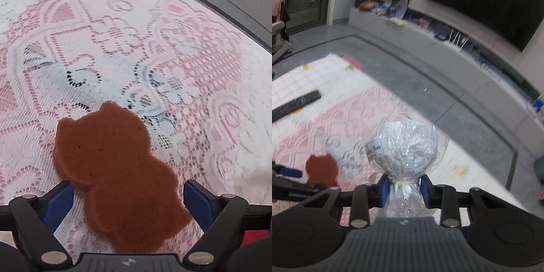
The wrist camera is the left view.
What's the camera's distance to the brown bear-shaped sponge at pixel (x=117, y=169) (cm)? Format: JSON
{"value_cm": 17.7}
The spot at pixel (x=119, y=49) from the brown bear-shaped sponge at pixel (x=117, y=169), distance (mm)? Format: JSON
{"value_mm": 146}
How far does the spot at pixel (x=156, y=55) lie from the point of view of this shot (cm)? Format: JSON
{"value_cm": 28.0}
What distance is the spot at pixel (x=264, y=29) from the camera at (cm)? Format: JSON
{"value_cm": 136.6}
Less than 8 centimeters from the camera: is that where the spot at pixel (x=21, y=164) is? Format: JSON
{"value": false}
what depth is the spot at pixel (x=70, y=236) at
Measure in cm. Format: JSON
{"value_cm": 17.2}
